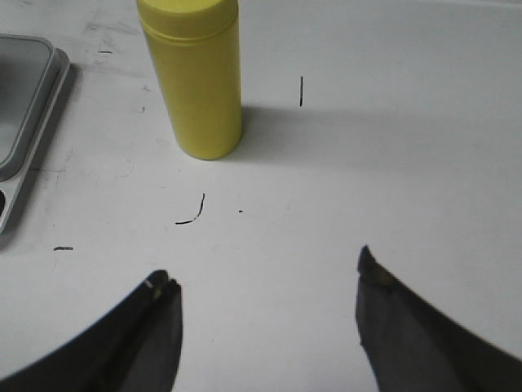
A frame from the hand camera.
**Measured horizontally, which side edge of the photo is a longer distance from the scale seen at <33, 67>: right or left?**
right

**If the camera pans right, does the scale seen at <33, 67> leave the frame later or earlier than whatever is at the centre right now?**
earlier

